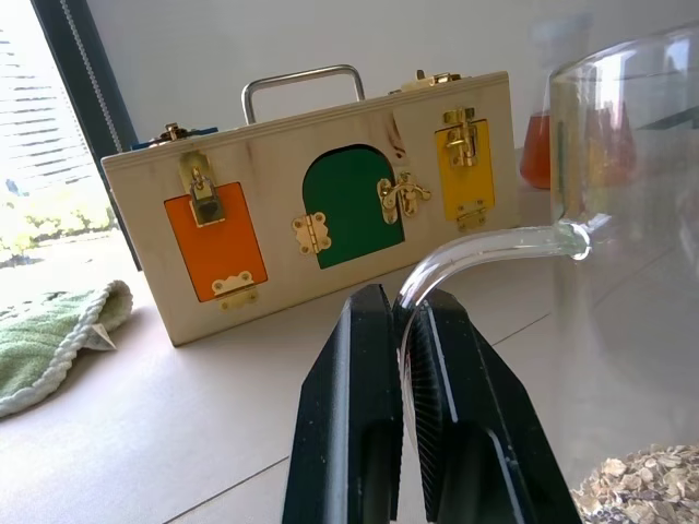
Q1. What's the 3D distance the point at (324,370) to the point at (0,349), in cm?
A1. Just about 29.6 cm.

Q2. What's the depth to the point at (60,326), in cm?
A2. Maybe 29.3 cm.

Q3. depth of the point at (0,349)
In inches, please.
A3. I'd say 10.5 in.

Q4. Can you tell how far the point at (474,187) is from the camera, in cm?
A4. 33.4 cm, roughly.

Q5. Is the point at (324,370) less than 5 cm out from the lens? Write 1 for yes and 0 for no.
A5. 0

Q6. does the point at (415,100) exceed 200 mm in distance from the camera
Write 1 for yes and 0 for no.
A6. 1

